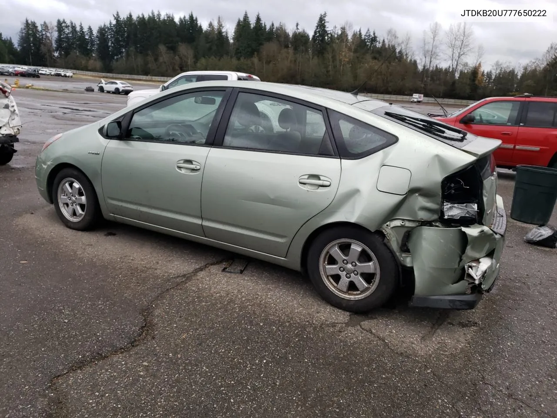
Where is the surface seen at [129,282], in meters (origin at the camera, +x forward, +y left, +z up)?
(3.80, 1.25, -0.61)

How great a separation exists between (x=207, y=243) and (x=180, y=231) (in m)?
0.29

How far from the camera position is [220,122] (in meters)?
3.94

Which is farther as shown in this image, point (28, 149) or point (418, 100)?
point (418, 100)

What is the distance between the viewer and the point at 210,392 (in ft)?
8.30

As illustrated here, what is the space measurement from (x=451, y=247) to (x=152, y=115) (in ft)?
9.71

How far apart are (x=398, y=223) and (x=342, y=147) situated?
71 centimetres

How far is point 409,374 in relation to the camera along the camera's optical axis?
2.79m

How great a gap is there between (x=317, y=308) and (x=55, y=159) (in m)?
3.20

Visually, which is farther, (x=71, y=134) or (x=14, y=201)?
(x=14, y=201)

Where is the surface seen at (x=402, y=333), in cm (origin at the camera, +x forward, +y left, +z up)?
(325, -89, -89)

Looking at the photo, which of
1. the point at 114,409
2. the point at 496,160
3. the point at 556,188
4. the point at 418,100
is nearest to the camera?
the point at 114,409

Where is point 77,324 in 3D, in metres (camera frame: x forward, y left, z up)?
(3.13, 1.39, -0.79)

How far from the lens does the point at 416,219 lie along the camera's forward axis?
3109 millimetres

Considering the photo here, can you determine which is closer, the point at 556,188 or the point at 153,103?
the point at 153,103

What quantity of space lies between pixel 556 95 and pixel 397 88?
864 inches

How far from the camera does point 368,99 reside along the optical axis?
13.6 feet

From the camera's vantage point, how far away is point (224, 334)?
310cm

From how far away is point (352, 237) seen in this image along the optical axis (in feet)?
10.8

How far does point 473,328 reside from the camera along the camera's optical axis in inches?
132

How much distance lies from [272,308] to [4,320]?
1.88m

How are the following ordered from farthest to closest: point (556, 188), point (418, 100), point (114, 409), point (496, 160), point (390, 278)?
point (418, 100)
point (496, 160)
point (556, 188)
point (390, 278)
point (114, 409)

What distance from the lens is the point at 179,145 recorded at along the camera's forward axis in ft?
13.4
